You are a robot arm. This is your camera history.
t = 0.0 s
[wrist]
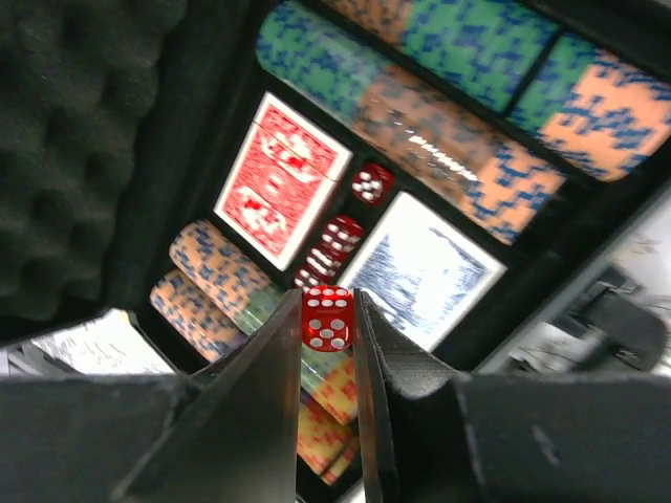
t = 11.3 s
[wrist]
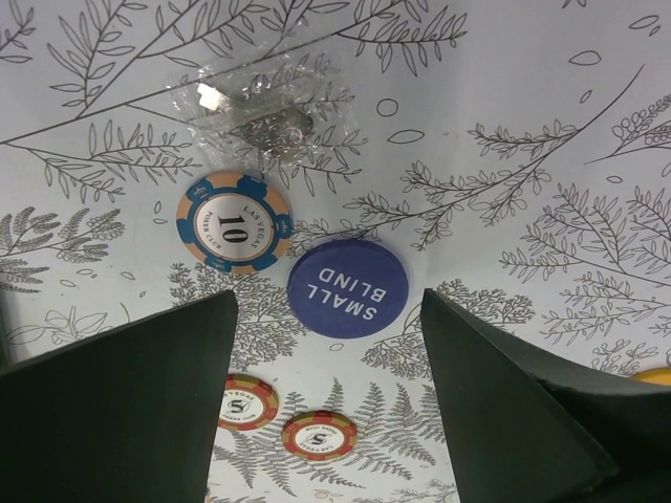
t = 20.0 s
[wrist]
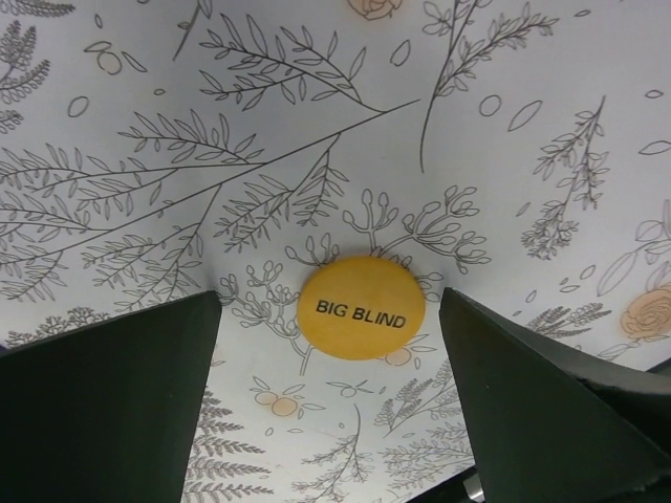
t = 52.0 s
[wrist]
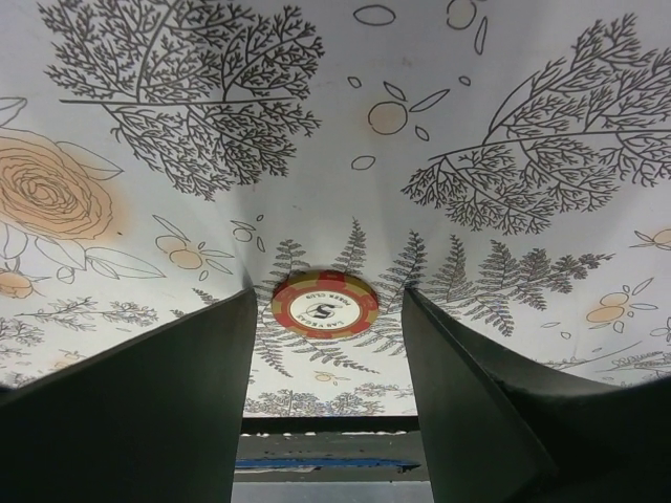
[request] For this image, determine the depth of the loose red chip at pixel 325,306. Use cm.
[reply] 15.1 cm
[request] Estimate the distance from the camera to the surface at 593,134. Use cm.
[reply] 9.8 cm
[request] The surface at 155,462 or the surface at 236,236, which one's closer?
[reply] the surface at 155,462
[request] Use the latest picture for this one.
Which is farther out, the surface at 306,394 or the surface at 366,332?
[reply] the surface at 306,394
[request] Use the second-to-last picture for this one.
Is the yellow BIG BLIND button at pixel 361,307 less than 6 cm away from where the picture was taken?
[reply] no
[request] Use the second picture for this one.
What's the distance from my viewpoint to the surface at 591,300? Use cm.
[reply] 17.1 cm
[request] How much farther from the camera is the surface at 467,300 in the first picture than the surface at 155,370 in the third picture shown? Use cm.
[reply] 11.8 cm
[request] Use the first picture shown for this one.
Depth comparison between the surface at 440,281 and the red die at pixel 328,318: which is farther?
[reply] the surface at 440,281
